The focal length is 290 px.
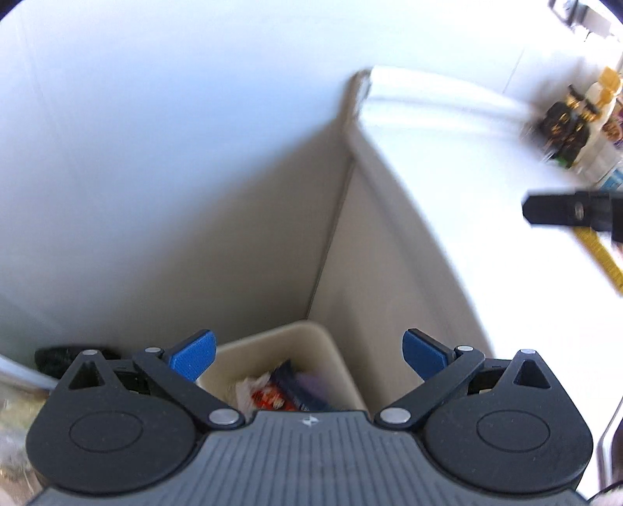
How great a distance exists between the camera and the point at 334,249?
540mm

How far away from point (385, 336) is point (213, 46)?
0.42 metres

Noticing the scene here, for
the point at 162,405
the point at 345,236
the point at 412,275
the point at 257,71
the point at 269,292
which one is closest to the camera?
the point at 162,405

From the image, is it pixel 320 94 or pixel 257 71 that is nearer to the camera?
pixel 257 71

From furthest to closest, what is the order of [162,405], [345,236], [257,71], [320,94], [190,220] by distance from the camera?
1. [345,236]
2. [190,220]
3. [320,94]
4. [257,71]
5. [162,405]

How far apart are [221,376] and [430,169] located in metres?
0.50

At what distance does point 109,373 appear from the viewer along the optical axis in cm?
7.0

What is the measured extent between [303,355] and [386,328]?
0.790ft

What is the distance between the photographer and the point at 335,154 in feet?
1.18

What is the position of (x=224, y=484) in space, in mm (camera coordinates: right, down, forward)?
(-16, 43, 42)

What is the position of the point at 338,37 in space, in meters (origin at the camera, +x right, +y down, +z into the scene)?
(0.032, -0.222, 0.215)

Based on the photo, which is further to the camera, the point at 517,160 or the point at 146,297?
the point at 146,297

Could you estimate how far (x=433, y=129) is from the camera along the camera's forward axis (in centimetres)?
32.4

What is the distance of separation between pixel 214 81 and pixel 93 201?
219 mm

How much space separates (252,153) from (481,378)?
321 mm

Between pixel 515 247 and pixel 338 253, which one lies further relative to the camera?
pixel 338 253

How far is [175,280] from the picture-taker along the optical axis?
0.50 m

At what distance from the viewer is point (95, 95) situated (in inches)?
7.19

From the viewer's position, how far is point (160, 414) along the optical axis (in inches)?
2.30

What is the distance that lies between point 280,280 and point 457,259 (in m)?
0.45

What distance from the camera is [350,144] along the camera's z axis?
33.1 centimetres

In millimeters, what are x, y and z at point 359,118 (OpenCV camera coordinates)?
(62, -168, 299)

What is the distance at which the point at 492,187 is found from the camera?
0.28 metres
